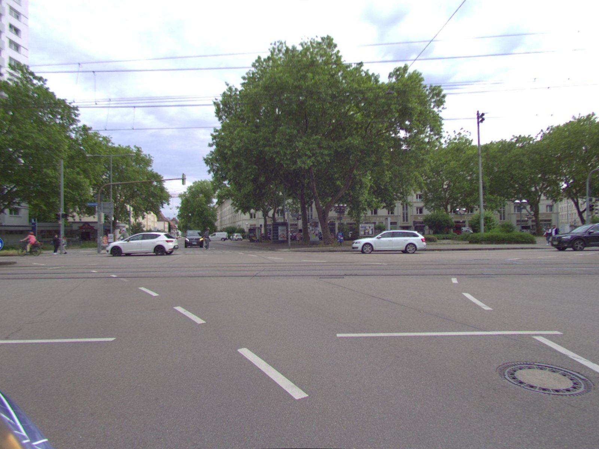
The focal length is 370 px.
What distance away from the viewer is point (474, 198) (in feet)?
183

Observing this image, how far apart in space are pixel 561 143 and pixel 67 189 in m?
68.5

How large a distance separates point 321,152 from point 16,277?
21.2 metres

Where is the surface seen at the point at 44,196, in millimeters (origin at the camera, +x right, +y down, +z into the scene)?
(-28637, -3033, 42481)

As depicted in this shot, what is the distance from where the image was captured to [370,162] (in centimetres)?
3694

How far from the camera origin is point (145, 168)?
233ft

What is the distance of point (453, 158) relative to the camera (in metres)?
62.6

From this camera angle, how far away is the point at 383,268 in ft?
42.6

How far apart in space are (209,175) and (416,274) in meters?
38.4

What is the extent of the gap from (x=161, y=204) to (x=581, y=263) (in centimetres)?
6553

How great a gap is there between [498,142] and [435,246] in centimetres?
4864

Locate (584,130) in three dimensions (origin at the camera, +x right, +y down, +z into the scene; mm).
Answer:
(41936, -13449, 54041)

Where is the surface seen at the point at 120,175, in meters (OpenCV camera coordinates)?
(-30.82, -8.25, 65.07)

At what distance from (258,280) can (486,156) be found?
61238 mm

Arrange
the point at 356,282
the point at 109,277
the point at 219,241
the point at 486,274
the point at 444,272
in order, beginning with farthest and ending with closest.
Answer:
the point at 219,241, the point at 109,277, the point at 444,272, the point at 486,274, the point at 356,282

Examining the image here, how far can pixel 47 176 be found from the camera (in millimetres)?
38862

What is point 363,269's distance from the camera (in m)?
12.6

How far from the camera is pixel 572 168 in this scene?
57.2 metres

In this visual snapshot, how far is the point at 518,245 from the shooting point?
103 feet

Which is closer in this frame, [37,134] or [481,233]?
[481,233]

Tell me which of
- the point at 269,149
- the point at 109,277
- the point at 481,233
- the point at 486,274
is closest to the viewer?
the point at 486,274

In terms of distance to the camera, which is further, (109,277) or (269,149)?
(269,149)

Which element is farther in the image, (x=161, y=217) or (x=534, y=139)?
(x=161, y=217)
